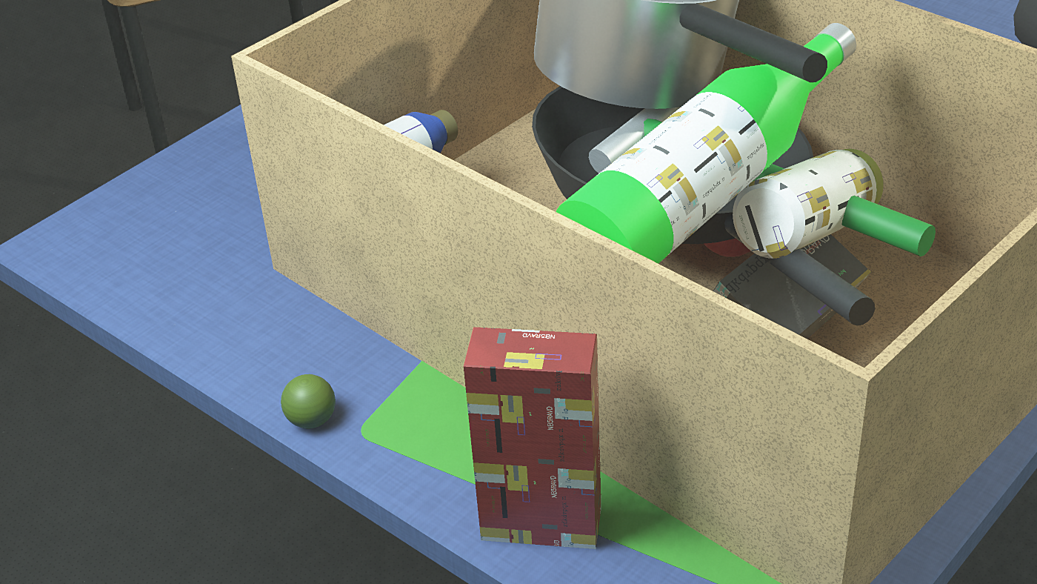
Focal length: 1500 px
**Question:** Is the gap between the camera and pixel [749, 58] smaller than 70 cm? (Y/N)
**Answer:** N

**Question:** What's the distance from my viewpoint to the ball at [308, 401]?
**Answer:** 116.0 cm

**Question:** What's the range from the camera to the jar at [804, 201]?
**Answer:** 109.9 cm

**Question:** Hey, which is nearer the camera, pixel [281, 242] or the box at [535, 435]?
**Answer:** the box at [535, 435]

